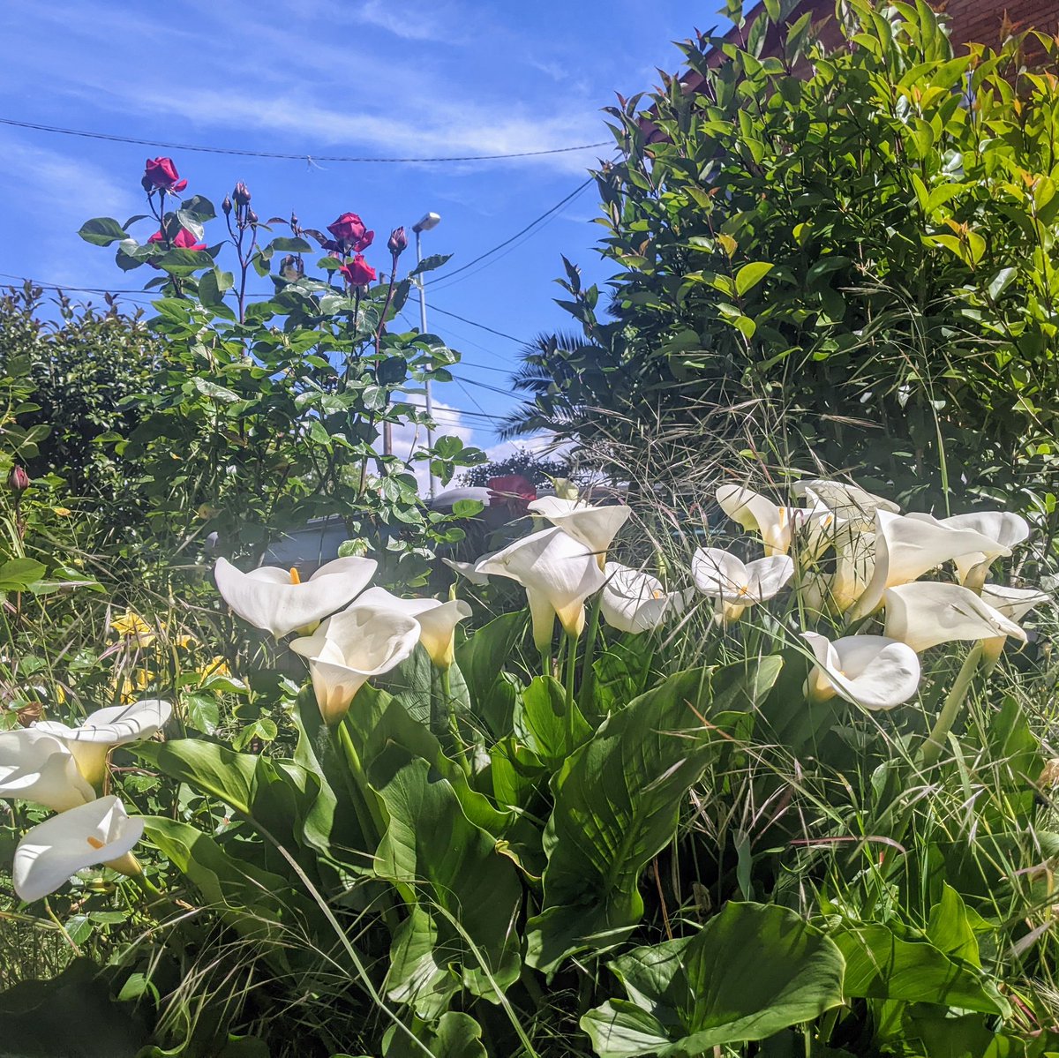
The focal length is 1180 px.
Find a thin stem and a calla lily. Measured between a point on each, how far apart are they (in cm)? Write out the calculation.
Thin stem: pixel (951, 708), depth ~ 115.4 cm
Calla lily: pixel (289, 593), depth ~ 109.3 cm
Offset in the image plane ~ 64.3 cm
Depth offset = 115.4 - 109.3 = 6.1 cm
Distance = sqrt(offset in the image plane**2 + depth offset**2) = sqrt(64.3**2 + 6.1**2) = 64.6 cm
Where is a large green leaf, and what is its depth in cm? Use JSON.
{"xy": [627, 806], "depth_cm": 110.7}
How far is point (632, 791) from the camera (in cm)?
110.2
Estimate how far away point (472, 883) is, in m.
1.11
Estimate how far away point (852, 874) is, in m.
1.17
